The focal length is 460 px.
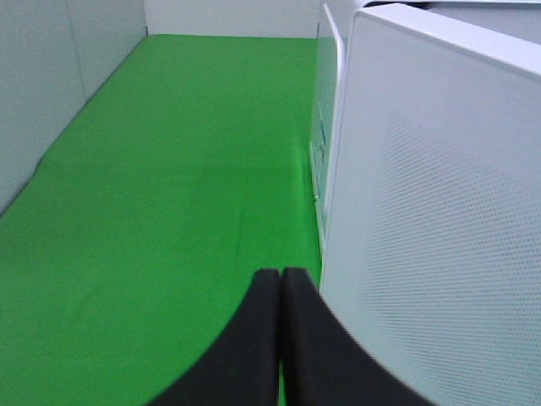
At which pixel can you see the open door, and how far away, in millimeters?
(451,213), 223 millimeters

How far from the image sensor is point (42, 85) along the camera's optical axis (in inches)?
23.39

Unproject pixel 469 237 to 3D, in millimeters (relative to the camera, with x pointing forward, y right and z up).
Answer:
(216, 92, -16)

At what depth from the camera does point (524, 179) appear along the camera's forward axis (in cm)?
18.1

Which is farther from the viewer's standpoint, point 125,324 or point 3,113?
point 3,113

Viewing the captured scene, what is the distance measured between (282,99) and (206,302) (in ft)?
1.454

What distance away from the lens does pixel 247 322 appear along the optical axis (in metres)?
0.090

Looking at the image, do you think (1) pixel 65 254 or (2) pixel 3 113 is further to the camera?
(2) pixel 3 113

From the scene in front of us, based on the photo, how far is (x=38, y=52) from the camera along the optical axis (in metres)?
0.577

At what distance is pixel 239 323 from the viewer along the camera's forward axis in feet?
0.296

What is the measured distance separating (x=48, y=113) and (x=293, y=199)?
0.346 meters

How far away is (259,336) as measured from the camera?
86 millimetres

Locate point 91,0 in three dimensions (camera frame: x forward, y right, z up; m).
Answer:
(0.724, -0.280, 0.317)

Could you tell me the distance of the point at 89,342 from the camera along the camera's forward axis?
38.1 centimetres

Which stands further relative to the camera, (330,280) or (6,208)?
(6,208)

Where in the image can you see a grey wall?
[38,82]

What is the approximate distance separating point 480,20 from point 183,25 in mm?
839

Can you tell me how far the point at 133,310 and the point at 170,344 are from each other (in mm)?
51

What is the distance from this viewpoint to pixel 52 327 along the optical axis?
0.394m
